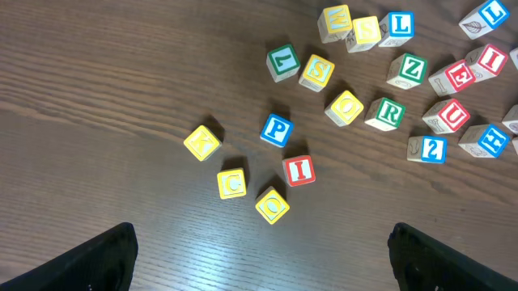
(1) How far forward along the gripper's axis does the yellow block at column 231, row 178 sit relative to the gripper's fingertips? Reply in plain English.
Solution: The gripper's remaining advance to be level with the yellow block at column 231, row 178 is 7.0 inches.
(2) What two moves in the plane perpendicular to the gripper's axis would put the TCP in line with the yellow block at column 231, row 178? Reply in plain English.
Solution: To line the gripper up with the yellow block at column 231, row 178 in its own frame, it should move 1.3 inches to the left and 3.6 inches down.
